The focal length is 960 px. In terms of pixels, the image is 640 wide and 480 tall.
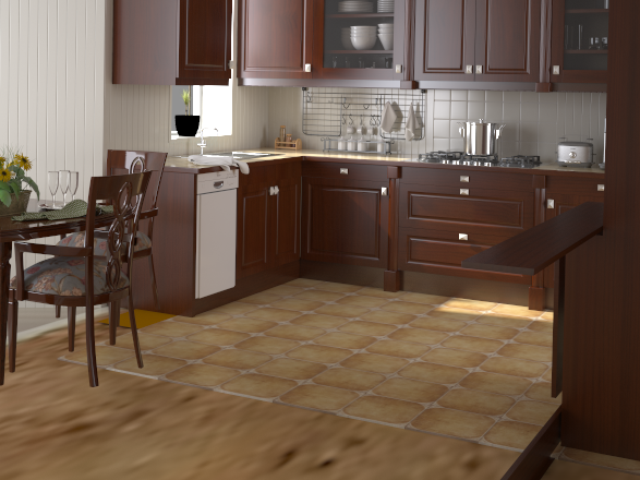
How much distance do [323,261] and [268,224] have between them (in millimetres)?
538

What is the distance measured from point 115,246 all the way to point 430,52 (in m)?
3.04

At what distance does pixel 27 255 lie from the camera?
5.41 m

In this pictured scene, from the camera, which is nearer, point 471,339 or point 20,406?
point 20,406

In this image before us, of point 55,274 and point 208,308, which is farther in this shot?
point 208,308

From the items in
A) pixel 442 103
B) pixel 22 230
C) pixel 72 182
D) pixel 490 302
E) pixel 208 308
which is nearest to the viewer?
pixel 22 230

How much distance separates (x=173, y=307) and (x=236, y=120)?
5.74ft

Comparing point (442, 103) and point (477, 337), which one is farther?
point (442, 103)

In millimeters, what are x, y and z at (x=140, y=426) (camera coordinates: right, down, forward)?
(-671, 685, 3684)

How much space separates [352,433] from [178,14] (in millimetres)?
2557

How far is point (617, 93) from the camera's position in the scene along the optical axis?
10.9 ft

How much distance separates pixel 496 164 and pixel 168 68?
6.76ft

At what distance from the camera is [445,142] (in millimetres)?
6433

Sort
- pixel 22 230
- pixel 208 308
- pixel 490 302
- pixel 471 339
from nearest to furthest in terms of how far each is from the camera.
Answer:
pixel 22 230, pixel 471 339, pixel 208 308, pixel 490 302

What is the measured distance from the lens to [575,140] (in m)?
6.05

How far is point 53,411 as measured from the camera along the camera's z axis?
3.80 meters

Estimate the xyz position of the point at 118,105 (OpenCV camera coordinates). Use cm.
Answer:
(-116, -77, 544)

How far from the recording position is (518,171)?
5.61 metres

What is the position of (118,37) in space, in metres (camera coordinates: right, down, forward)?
(-1.14, -1.13, 5.31)

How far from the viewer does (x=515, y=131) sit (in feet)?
20.4

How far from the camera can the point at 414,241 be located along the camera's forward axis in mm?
6003

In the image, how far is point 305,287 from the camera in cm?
614

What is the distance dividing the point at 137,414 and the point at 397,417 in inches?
39.3
